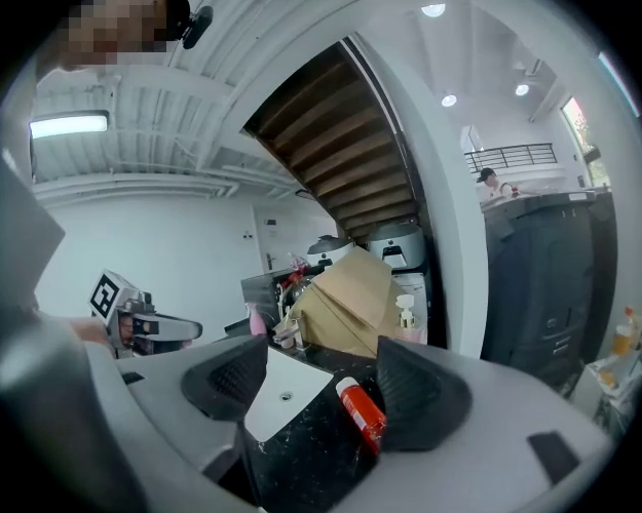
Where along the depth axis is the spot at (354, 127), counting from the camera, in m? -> Approx. 1.247 m
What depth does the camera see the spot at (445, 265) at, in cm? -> Approx. 100.6 cm
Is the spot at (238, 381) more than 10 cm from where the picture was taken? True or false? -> False
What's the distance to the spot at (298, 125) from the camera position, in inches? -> Approx. 52.7 in
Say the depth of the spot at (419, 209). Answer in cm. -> Approx. 200.9 cm
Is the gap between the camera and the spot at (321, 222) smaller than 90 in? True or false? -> False
